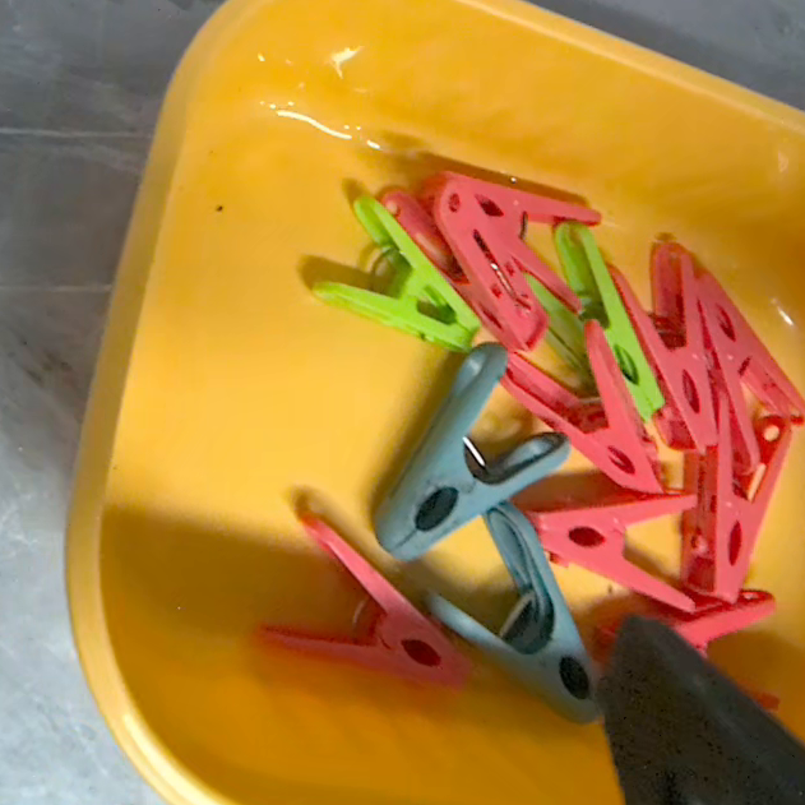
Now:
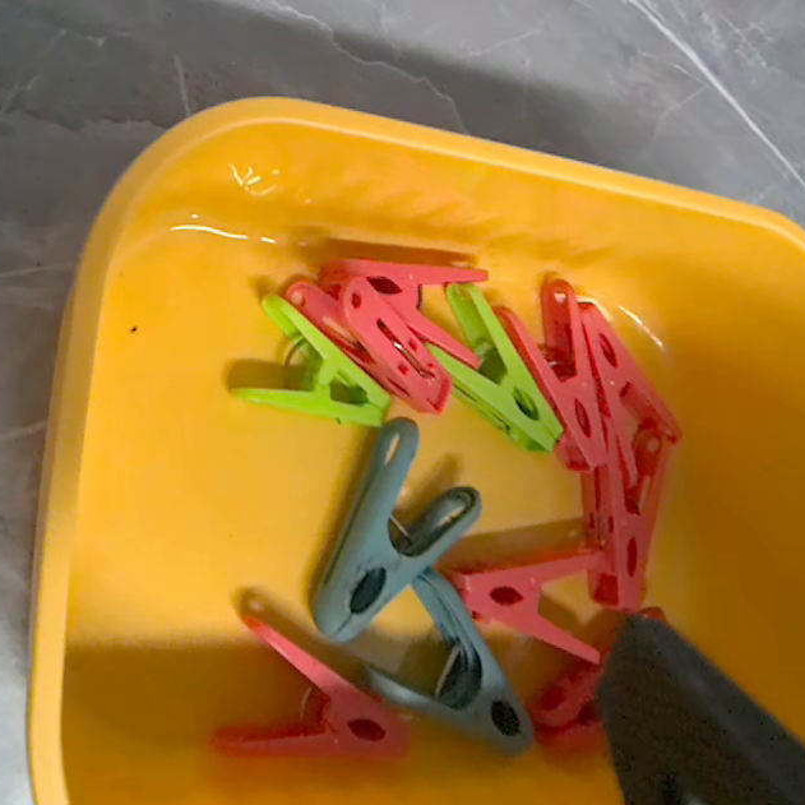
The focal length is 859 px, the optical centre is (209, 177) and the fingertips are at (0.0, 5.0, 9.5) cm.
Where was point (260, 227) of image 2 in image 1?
[359, 127]
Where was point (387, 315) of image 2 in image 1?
[486, 235]
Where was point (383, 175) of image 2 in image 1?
[491, 76]
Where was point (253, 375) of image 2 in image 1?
[334, 273]
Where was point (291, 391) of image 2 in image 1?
[374, 293]
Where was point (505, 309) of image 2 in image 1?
[615, 266]
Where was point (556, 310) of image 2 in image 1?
[669, 277]
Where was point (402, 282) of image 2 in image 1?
[505, 207]
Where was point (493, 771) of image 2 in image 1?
[548, 731]
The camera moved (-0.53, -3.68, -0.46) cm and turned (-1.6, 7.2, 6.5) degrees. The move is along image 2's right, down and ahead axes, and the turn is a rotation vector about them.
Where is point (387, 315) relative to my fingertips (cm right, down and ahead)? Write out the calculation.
In image 1: (486, 235)
Lens distortion: small
Without the rotation = (486, 235) rotated by (1.6, -7.2, -6.5) degrees = (374, 185)
Parallax in y = 185 - 315 = -130 px
Pixels from centre = 185 - 177 = 8 px
Depth = (focal length * move down - pixels from centre * move ahead) / parallax = (859 * (-3.68) - 8 * (-0.46)) / (-130) = (-3161.12 - (-3.68)) / (-130) = -3157.44 / (-130) = 24.3 cm
Right of the camera: about 5.1 cm
Down from the camera: about 3.7 cm
Offset = (right, down, depth) - fingertips = (5.1, 3.7, 24.3) - (0.0, 5.0, 9.5) = (5.1, -1.3, 14.8) cm
Is that point where the fingertips would close? no
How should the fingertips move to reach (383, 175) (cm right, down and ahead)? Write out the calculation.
In image 1: (491, 76)
Lens distortion: small
Without the rotation = (491, 76) rotated by (1.6, -7.2, -6.5) degrees = (363, 31)
Parallax in y = 31 - 175 = -144 px
Pixels from centre = 31 - 177 = -146 px
Depth = (focal length * move down - pixels from centre * move ahead) / parallax = (859 * (-3.68) - (-146) * (-0.46)) / (-144) = (-3161.12 - 67.16) / (-144) = -3228.28 / (-144) = 22.4 cm
Right of the camera = (x - centre x) * depth / focal length = (383 - 209) * 22.4 / 859 = 4.5 cm
Down from the camera = (y - centre y) * depth / focal length = (175 - 177) * 22.4 / 859 = -0.1 cm
Offset = (right, down, depth) - fingertips = (4.5, -0.1, 22.4) - (0.0, 5.0, 9.5) = (4.5, -5.1, 12.9) cm
Is that point where the fingertips would close? no
